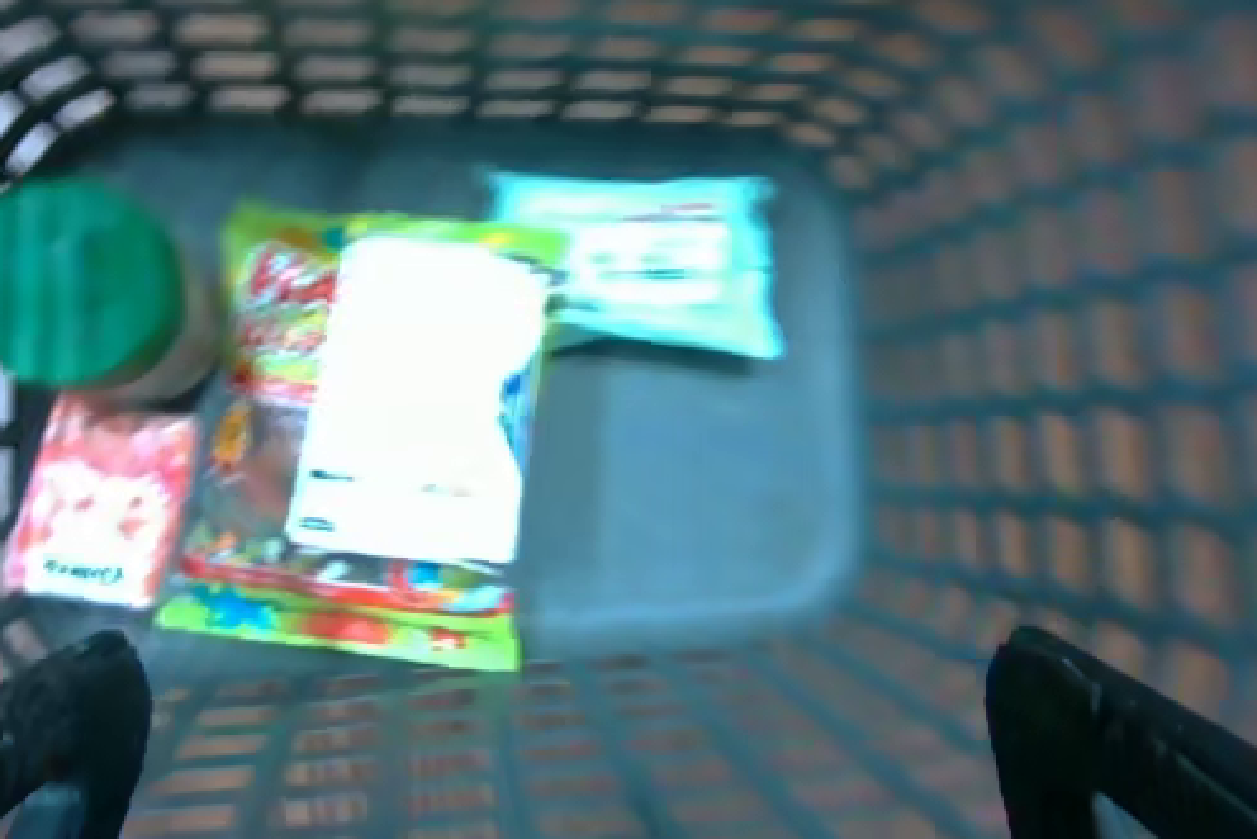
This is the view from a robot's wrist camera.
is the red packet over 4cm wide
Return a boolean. true
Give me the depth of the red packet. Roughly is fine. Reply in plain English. The depth of the red packet is 30cm.
